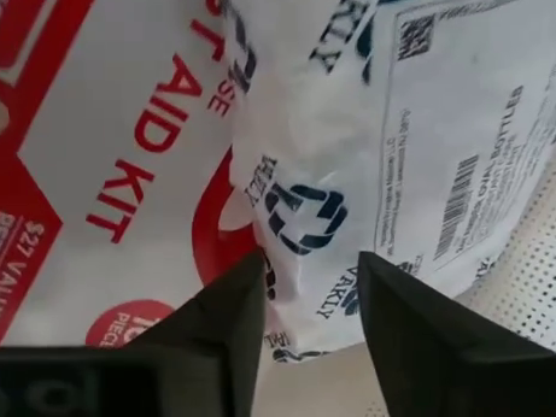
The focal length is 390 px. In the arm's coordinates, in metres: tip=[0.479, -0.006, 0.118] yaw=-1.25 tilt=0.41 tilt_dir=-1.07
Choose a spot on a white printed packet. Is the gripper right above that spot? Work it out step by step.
White printed packet: pixel (403, 116)
Spot straight below the gripper: (317, 271)
Error right in the picture ~ 0.016 m
Error up in the picture ~ 0.043 m
Picture right, in the arm's axes = (cos(yaw), sin(yaw)) = (cos(-1.25), sin(-1.25)) = (0.315, -0.949)
Picture up, in the arm's axes = (-sin(yaw), cos(yaw)) = (0.949, 0.315)
Move = error right * picture right + error up * picture up = 0.016 * (0.315, -0.949) + 0.043 * (0.949, 0.315) = (0.046, -0.002) m
Goal = tip + move = (0.479, -0.006) + (0.046, -0.002) = (0.525, -0.008) m
Length of the move = sqrt(0.046**2 + (-0.002)**2) = 0.046 m
Lined up (within 0.02 m)? 0.046 >= 0.02, so no
